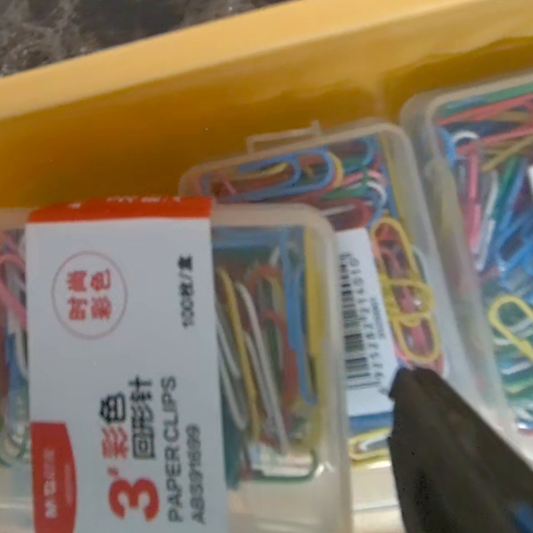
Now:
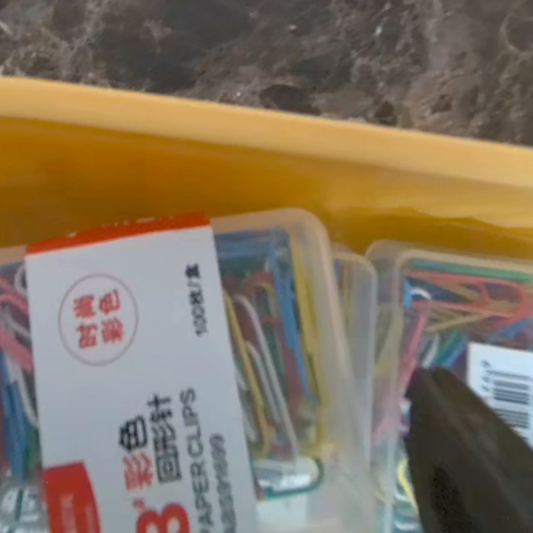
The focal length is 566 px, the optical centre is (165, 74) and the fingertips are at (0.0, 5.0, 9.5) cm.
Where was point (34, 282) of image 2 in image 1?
[32, 251]
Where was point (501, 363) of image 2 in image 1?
out of view
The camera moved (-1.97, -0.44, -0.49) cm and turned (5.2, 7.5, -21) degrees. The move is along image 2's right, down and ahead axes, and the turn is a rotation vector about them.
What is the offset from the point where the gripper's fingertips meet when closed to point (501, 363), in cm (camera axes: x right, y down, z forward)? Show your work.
Match in image 1: out of view, so can't triangulate
Depth ≈ 11.7 cm
Right of the camera ≈ 7.0 cm
Down from the camera ≈ 5.6 cm
From the fingertips = (right, down, depth) - fingertips = (7.0, 5.6, 11.7) - (0.0, 5.0, 9.5) = (7.0, 0.6, 2.2) cm
Between the fingers? no
